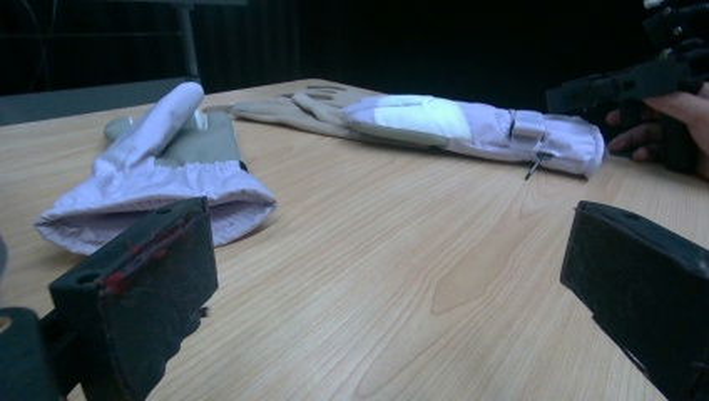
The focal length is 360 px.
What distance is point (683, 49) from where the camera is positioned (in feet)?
1.043

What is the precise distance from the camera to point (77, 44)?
4.483ft

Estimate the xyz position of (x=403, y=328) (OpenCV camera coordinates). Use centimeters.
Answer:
(2.3, 6.0, 17.0)

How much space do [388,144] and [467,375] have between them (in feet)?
0.902

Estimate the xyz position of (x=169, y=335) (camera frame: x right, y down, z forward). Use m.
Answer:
(-0.037, 0.027, 0.072)

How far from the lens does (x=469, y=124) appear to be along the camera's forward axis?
0.349 meters

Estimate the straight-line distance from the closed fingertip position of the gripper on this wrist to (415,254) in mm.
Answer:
114

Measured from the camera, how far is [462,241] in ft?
0.777

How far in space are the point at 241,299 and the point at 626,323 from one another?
0.157 metres

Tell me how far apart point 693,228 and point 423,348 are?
0.247m

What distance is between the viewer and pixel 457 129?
0.347 meters

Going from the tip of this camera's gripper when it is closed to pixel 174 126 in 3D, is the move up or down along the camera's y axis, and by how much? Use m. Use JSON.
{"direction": "up", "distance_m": 0.067}

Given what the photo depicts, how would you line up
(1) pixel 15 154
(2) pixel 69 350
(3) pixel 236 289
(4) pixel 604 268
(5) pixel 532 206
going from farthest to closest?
(1) pixel 15 154 > (5) pixel 532 206 > (3) pixel 236 289 > (4) pixel 604 268 > (2) pixel 69 350

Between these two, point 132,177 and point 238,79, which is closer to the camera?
point 132,177

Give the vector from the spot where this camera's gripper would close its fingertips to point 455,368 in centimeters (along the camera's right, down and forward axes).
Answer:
(3.3, 6.3, 3.9)

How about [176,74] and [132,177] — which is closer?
[132,177]

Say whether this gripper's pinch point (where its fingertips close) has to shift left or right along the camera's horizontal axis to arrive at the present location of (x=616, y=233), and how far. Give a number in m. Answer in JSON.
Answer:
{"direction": "right", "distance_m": 0.045}

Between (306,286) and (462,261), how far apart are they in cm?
9.4

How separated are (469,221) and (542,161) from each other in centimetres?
13.3

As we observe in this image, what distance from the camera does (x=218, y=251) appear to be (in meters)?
0.215

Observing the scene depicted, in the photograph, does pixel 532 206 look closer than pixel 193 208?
No

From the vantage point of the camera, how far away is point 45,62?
131.5 centimetres

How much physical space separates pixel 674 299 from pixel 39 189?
35.8 cm

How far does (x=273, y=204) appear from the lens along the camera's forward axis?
0.739 ft

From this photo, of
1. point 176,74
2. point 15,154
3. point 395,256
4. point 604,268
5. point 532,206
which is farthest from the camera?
point 176,74

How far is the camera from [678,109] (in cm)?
32.5

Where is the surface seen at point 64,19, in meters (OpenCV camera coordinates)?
(-1.053, -0.660, 1.307)
